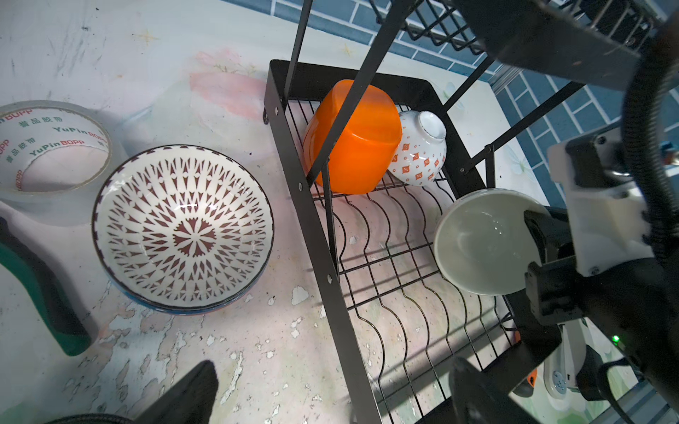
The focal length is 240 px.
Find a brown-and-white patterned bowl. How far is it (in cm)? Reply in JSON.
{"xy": [181, 229], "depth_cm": 20.8}
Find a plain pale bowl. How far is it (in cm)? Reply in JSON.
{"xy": [481, 242], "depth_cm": 29.5}
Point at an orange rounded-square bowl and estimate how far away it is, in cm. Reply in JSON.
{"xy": [358, 147], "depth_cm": 25.5}
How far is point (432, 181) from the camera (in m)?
0.40
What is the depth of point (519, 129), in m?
0.30
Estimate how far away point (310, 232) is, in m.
0.25
